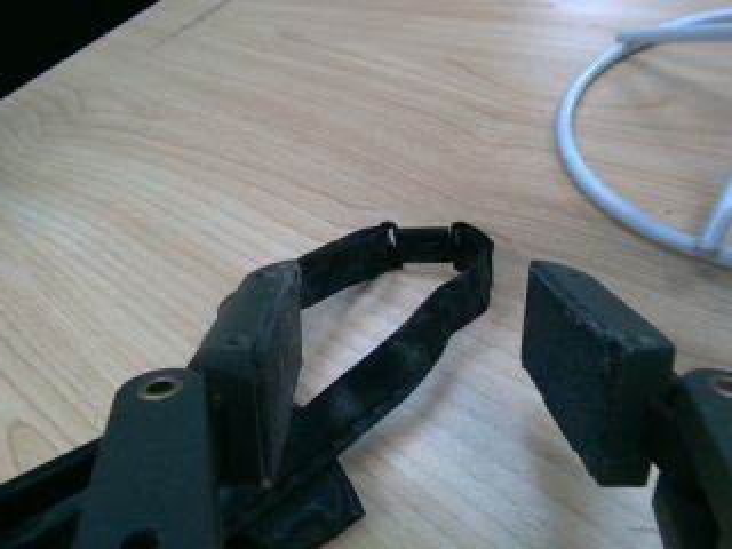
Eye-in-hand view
Find the depth of the point at (627, 104). [cm]
Answer: 18.2
Say the depth of the strap at (394, 353). [cm]
Answer: 12.0
